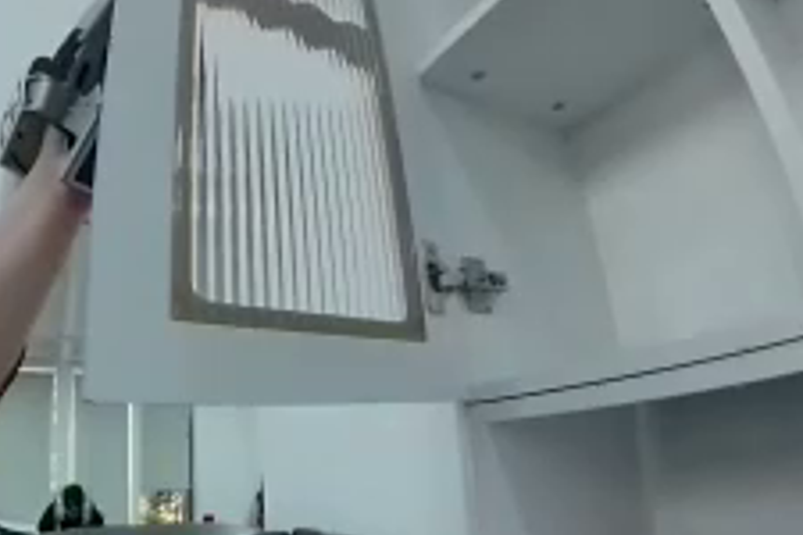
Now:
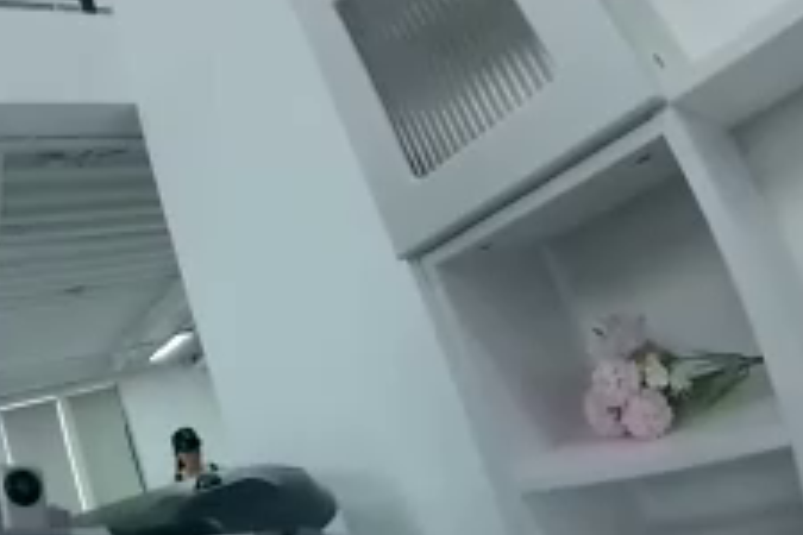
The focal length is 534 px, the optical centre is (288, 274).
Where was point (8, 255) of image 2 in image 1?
hidden
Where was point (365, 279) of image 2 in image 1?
hidden
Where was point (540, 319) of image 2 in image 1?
[610, 502]
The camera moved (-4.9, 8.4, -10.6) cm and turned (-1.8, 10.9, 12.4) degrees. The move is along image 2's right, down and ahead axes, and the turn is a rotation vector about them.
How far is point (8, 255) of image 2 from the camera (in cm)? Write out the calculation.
Same point in image 1: hidden, so can't triangulate
Estimated depth ≈ 283.8 cm
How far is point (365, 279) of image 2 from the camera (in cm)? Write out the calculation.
Same point in image 1: hidden, so can't triangulate
Estimated depth ≈ 99.1 cm
